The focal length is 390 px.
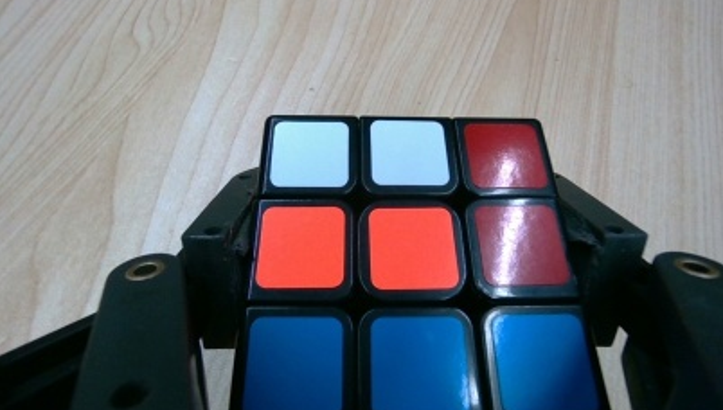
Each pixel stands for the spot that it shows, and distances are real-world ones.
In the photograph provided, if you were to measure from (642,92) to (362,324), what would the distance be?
0.511 ft

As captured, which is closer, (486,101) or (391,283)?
(391,283)

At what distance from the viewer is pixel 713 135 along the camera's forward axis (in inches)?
5.64

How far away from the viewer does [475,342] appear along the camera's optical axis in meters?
0.066

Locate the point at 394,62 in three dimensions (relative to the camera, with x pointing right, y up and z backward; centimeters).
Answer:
(1.4, 6.0, -16.2)

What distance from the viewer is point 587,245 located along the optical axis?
0.073 m

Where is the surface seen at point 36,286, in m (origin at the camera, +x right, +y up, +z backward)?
(-0.101, -0.026, -0.122)

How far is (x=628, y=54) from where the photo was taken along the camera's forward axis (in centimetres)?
16.2

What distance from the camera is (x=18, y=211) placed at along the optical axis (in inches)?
5.30

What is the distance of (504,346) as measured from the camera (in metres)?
0.064

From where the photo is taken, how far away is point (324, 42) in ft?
0.551

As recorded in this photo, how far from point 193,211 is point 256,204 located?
2.57 inches

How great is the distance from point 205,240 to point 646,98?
17.0 cm

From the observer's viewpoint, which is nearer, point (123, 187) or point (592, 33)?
point (123, 187)

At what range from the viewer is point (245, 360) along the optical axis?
0.064 meters

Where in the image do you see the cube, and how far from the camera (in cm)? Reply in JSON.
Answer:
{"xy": [409, 162], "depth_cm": 8.3}

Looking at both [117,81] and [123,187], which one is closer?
[123,187]

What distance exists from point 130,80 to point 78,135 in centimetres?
3.0
